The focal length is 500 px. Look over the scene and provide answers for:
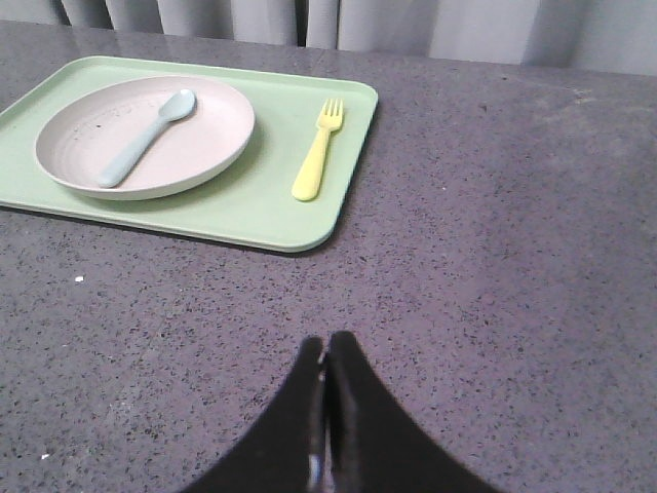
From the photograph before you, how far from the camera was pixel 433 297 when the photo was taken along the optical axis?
13.97 inches

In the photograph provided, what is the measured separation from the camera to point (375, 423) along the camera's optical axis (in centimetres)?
7.7

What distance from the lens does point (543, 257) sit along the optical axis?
381 millimetres

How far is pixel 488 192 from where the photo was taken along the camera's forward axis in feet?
1.436

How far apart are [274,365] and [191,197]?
185mm

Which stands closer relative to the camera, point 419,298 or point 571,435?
point 571,435

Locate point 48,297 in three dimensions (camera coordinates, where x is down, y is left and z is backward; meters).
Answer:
(0.045, 0.196, -0.362)

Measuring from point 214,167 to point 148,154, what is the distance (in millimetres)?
88

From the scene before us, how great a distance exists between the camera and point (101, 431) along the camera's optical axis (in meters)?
0.289

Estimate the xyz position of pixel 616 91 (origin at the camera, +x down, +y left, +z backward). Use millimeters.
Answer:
(-157, -320, -560)

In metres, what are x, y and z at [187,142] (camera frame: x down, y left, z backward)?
(-0.090, 0.134, -0.493)

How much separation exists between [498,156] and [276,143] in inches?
8.35

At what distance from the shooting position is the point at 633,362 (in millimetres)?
315

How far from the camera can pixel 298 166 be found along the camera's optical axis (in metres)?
0.468

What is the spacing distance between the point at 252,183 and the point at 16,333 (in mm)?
211

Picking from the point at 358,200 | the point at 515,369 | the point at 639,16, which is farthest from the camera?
the point at 639,16

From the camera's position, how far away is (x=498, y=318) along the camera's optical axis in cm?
34.0

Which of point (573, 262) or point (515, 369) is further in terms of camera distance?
point (573, 262)

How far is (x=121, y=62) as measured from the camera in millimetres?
621

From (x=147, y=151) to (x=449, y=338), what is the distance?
1.063 ft

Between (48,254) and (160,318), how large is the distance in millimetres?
119

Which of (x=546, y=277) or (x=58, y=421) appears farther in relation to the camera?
(x=546, y=277)

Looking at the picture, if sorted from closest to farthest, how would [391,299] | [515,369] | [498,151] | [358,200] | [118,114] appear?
[515,369]
[391,299]
[358,200]
[498,151]
[118,114]
